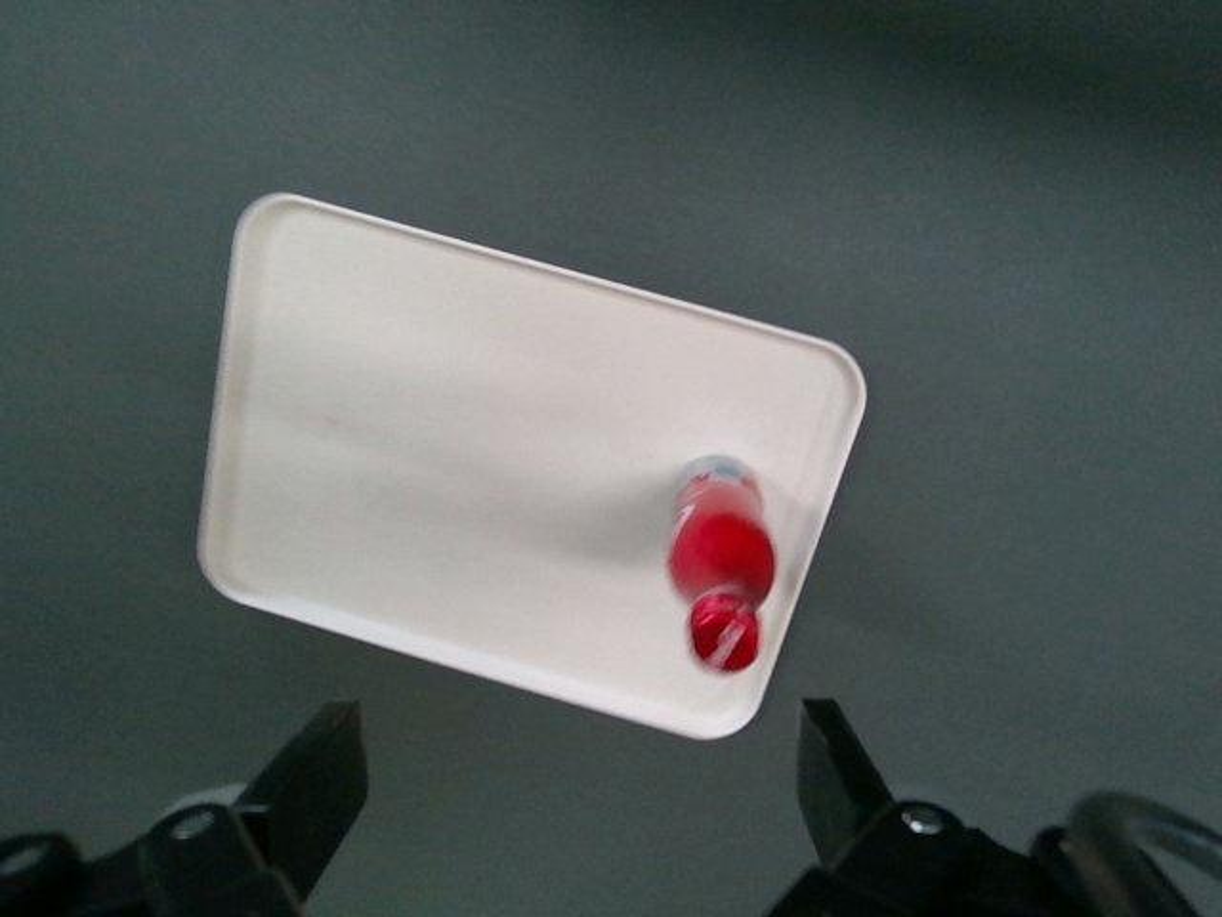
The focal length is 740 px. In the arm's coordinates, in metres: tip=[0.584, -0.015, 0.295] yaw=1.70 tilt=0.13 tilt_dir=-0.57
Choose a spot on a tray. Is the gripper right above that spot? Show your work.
Tray: at (442, 480)
Spot straight below the gripper: (648, 433)
Gap right in the image ≈ -0.130 m
Gap up in the image ≈ -0.030 m
Image right, in the arm's axes = (cos(yaw), sin(yaw)) = (cos(1.70), sin(1.70)) = (-0.129, 0.992)
Image up, in the arm's axes = (-sin(yaw), cos(yaw)) = (-0.992, -0.129)
Move = gap right × image right + gap up × image up = -0.130 × (-0.129, 0.992) + (-0.030) × (-0.992, -0.129) = (0.047, -0.125) m
Goal = tip + move = (0.584, -0.015) + (0.047, -0.125) = (0.631, -0.140) m
Length of the move = √(0.047² + (-0.125)²) = 0.134 m
Lined up (within 0.02 m)? 0.134 ≥ 0.02, so no
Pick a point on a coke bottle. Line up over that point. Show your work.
Coke bottle: at (724, 554)
Spot straight below the gripper: (648, 433)
Gap right in the image ≈ 0.041 m
Gap up in the image ≈ -0.029 m
Image right, in the arm's axes = (cos(yaw), sin(yaw)) = (cos(1.70), sin(1.70)) = (-0.129, 0.992)
Image up, in the arm's axes = (-sin(yaw), cos(yaw)) = (-0.992, -0.129)
Move = gap right × image right + gap up × image up = 0.041 × (-0.129, 0.992) + (-0.029) × (-0.992, -0.129) = (0.023, 0.044) m
Goal = tip + move = (0.584, -0.015) + (0.023, 0.044) = (0.607, 0.029) m
Length of the move = √(0.023² + 0.044²) = 0.050 m
Lined up before the move (within 0.02 m)? 0.050 ≥ 0.02, so no
